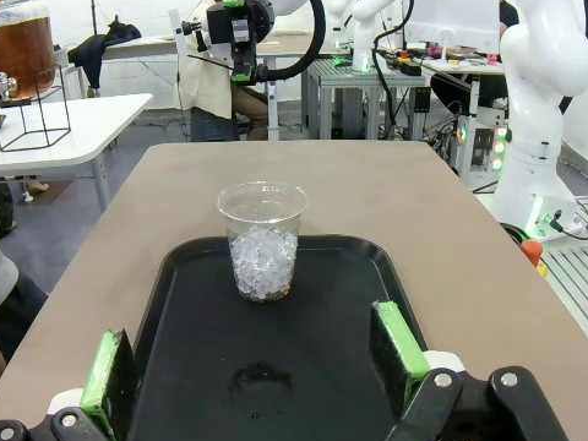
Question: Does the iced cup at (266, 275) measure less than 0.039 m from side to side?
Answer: No.

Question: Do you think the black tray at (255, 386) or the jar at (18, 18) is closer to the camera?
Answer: The black tray.

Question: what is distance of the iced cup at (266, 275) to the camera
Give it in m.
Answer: 0.433 m.

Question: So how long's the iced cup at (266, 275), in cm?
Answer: 12.5 cm.

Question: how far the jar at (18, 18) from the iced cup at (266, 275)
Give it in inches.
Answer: 31.2 in.

